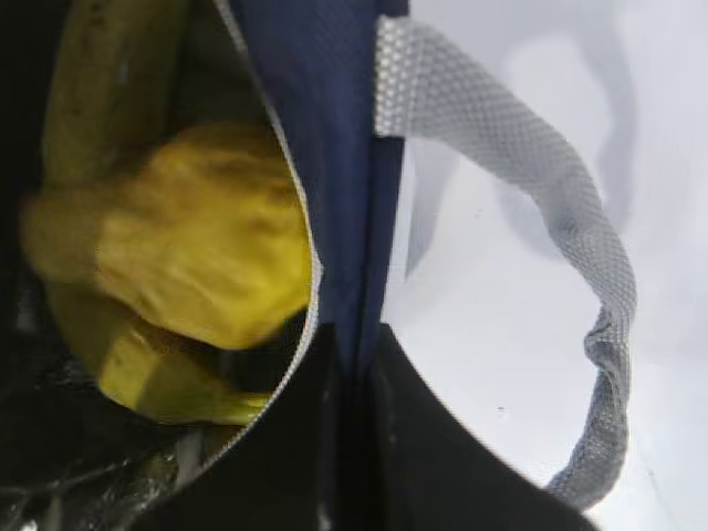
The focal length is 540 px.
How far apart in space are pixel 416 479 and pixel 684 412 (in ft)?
0.731

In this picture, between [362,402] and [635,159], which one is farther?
[635,159]

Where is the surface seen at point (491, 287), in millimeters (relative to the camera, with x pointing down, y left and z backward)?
(20, -64, -258)

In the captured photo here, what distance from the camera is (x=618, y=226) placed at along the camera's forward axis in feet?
0.803

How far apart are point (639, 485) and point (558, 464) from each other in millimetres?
35

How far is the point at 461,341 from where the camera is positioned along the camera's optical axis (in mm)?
261

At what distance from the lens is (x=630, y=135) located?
0.244m

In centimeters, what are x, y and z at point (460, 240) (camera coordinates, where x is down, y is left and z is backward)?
(-0.2, -5.0, -25.9)

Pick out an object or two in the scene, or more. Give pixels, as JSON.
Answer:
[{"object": "yellow pear", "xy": [210, 248]}, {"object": "banana", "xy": [144, 371]}]

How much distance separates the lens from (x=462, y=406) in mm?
263

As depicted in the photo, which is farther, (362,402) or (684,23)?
(684,23)

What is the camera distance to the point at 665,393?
0.239 metres

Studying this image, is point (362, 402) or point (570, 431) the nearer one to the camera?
point (362, 402)

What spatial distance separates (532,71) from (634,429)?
16.9 cm

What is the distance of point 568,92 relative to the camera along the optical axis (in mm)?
251

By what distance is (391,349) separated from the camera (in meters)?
0.103

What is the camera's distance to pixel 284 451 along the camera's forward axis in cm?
7.2
